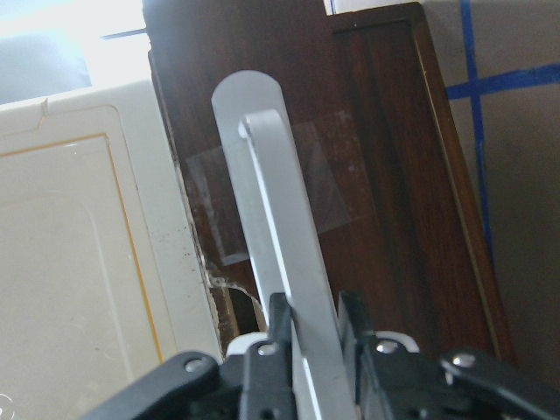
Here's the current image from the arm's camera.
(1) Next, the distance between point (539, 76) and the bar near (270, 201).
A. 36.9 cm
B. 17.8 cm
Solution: B
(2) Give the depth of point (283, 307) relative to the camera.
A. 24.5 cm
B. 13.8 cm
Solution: B
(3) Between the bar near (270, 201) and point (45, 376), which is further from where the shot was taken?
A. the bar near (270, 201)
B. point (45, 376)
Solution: B
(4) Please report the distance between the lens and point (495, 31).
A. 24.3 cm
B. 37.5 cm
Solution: A
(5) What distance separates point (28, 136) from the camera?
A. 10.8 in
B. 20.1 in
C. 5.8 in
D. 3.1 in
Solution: A
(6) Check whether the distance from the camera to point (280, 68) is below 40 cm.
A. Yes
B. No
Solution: A
